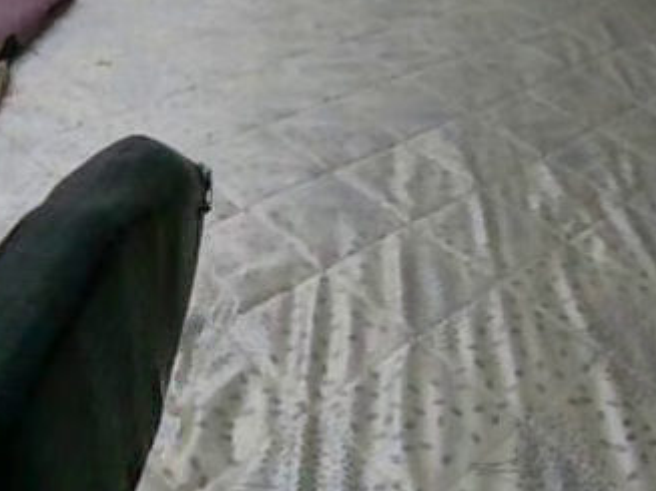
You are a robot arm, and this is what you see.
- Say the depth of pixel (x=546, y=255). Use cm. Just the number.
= 67.7
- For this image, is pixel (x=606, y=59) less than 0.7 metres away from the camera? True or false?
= False
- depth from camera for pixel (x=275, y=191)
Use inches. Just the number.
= 28.3
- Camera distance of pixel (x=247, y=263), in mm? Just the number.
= 647
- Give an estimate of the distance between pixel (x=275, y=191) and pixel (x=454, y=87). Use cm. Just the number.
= 27.6
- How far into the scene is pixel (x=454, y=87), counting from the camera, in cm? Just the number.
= 87.9
